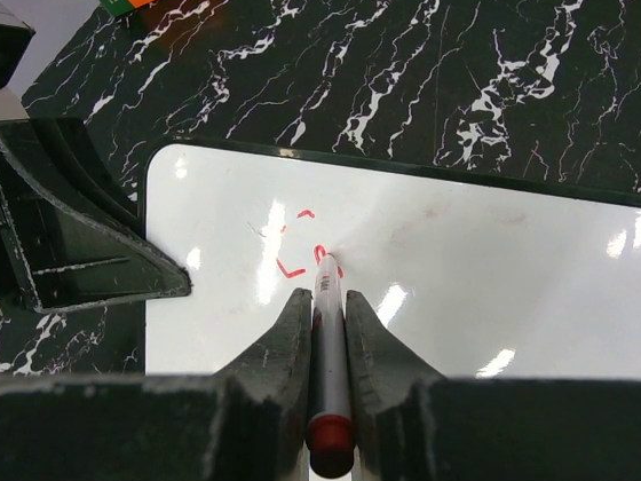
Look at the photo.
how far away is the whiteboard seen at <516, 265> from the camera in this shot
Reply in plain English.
Depth: 18.9 centimetres.
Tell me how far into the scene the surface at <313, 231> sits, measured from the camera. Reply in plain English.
Approximately 21.6 centimetres.
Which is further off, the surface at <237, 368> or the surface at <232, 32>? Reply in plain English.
That's the surface at <232, 32>.
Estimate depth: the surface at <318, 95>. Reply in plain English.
Roughly 45.0 centimetres.
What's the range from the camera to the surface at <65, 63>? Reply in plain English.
That's 55.2 centimetres.
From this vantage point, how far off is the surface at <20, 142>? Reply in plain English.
22.8 centimetres, roughly.
